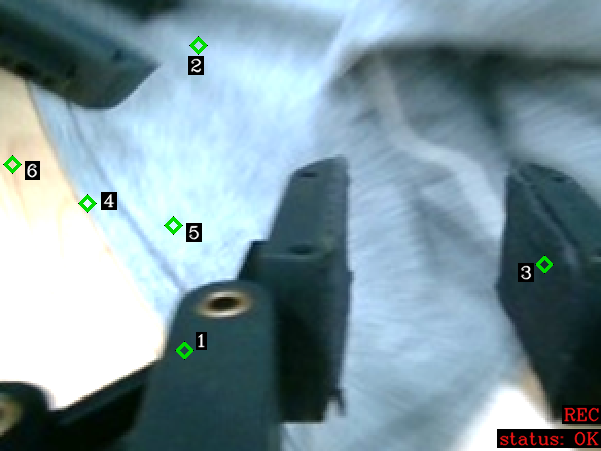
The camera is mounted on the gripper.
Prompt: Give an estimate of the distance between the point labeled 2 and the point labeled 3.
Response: The straight-line distance between the point labeled 2 and the point labeled 3 is 14.8 centimetres.

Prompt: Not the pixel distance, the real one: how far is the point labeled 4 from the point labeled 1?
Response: The distance from the point labeled 4 to the point labeled 1 is 11.8 centimetres.

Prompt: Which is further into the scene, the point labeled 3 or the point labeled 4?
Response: Between the point labeled 4 and the point labeled 3, the one that lies farther from the camera is the point labeled 4.

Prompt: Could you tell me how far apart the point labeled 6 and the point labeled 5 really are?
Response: The point labeled 5 lies at a distance from the point labeled 6 of about 5.3 centimetres.

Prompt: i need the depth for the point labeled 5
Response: The point labeled 5 is at a depth of 16.8 centimetres.

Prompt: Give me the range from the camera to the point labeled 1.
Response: The distance between the lens and the point labeled 1 is 6.7 centimetres.

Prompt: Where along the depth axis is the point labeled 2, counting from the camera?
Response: In this image, the depth of the point labeled 2 is roughly 19.8 centimetres.

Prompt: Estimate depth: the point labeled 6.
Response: The range from the camera to the point labeled 6 is 18.2 centimetres.

